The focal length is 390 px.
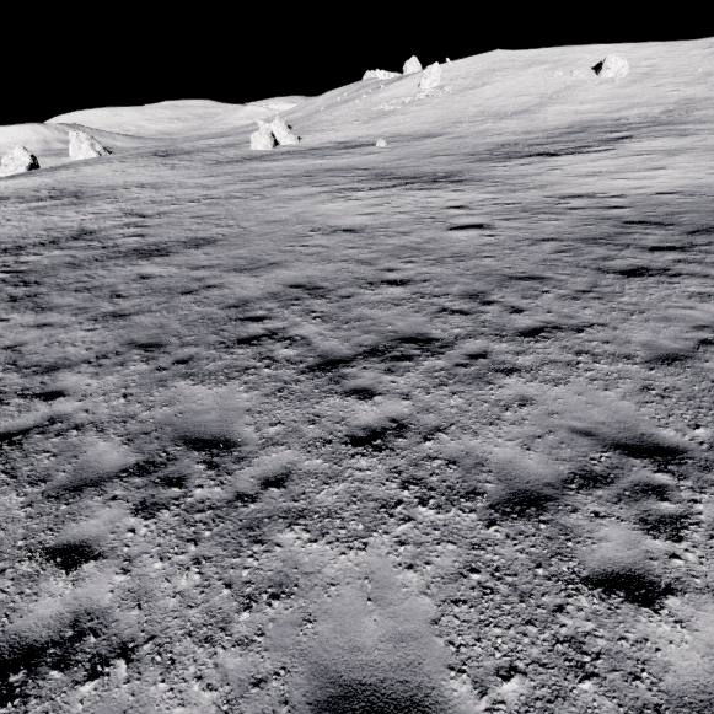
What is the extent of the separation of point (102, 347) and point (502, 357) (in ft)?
28.0

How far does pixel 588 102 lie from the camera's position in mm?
41965

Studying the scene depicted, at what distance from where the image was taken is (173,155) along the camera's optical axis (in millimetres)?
48465

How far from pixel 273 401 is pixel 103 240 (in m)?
16.6

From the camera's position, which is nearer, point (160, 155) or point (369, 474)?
point (369, 474)

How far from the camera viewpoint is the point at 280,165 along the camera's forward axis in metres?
35.5

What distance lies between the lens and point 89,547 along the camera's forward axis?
4637 millimetres

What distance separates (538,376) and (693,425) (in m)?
2.05

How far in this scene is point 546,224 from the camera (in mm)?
13470

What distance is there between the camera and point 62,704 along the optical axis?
3.38m

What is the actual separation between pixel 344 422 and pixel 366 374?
127 centimetres

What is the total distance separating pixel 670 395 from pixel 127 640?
7.28 metres

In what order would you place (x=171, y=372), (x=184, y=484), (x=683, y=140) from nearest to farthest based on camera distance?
(x=184, y=484), (x=171, y=372), (x=683, y=140)

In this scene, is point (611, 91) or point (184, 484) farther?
point (611, 91)

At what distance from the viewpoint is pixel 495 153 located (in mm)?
27951

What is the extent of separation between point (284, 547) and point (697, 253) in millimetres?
12153

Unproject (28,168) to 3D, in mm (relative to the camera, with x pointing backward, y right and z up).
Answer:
(-74543, -60470, 34746)

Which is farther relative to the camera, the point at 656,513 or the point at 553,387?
the point at 553,387

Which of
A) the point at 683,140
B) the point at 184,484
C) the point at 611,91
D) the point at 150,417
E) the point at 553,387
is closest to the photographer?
the point at 184,484

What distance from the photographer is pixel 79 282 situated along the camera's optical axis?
43.8 feet

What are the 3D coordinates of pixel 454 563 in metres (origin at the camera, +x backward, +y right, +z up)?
(-3.95, 0.98, -2.08)

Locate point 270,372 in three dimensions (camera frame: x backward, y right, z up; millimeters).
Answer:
(-7341, -1581, -294)

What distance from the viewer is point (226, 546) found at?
4431mm
